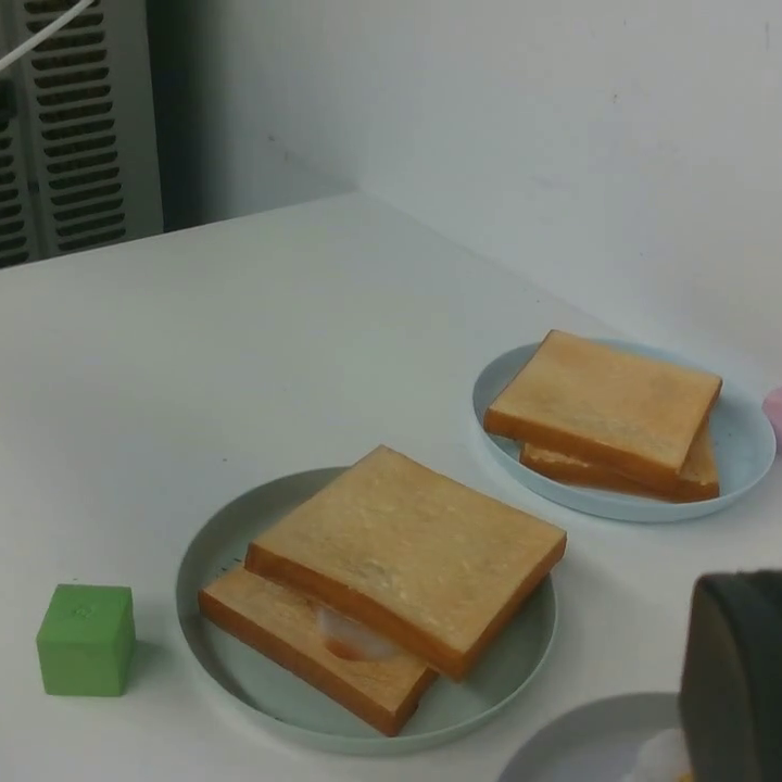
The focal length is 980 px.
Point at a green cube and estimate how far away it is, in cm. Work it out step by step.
Location: (87, 640)
Edge pixels: (85, 584), (85, 696)
Size in the image = 696 - 584 = 112 px
Actual size ≈ 4.9 cm
Depth = focal length × actual size / size in the image = 980 × 4.9 / 112 = 42.9 cm
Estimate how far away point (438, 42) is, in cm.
81.1
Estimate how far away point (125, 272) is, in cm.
81.5
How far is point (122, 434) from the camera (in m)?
0.619
